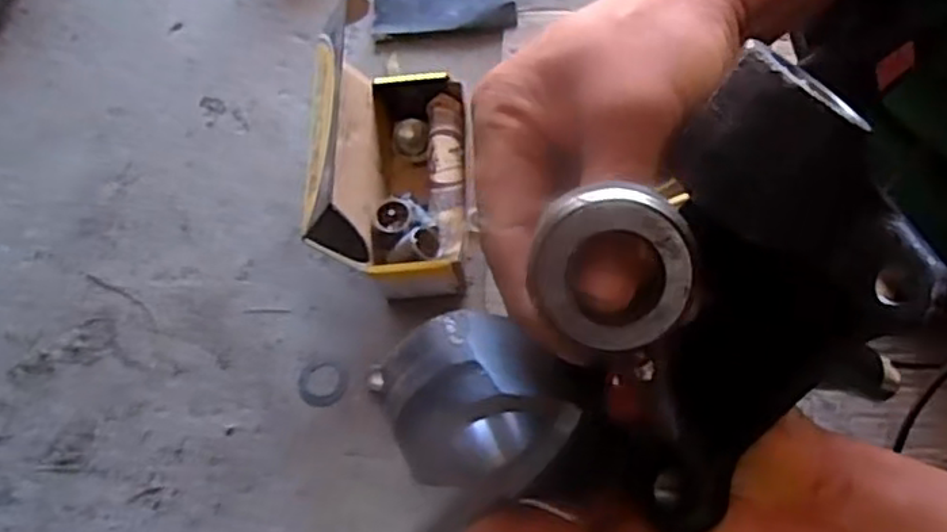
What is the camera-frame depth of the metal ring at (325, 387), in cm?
63.2
